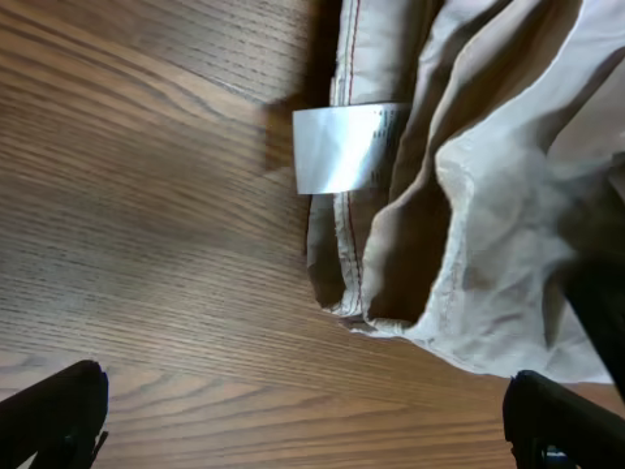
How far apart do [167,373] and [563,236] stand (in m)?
0.231

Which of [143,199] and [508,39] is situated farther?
[143,199]

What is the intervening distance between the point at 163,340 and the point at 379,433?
0.607 feet

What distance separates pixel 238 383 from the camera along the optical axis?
0.267 metres

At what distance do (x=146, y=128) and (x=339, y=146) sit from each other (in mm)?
92

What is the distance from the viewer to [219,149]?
21.4 centimetres

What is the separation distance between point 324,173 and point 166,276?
0.103m

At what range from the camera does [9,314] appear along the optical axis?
209mm

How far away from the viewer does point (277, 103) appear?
0.215 meters

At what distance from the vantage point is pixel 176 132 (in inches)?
8.06

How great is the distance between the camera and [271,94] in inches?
8.38

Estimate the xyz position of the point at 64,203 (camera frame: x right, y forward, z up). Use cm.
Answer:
(-11.9, 20.0, 1.5)

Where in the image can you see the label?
[345, 147]

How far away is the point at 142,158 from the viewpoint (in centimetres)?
20.4

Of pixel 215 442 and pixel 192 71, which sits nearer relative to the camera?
pixel 192 71

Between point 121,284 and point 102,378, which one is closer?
point 102,378

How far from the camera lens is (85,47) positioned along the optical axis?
18.1 cm

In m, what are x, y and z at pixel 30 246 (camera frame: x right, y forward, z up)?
(-0.136, 0.201, -0.006)
